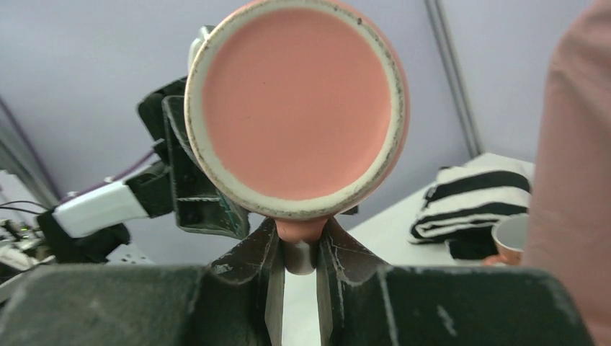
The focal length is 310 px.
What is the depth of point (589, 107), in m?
0.234
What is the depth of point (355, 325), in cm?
5.0
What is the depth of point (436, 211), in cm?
66.1
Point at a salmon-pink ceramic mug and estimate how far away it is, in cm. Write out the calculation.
Pixel: (297, 100)
Edges: (221, 22), (372, 192)
Size in pixels = √((372 - 221)² + (192 - 22)²) = 227 px
Physical size ≈ 5.7 cm
Distance = focal length × physical size / size in pixels = 310 × 5.7 / 227 = 7.8 cm
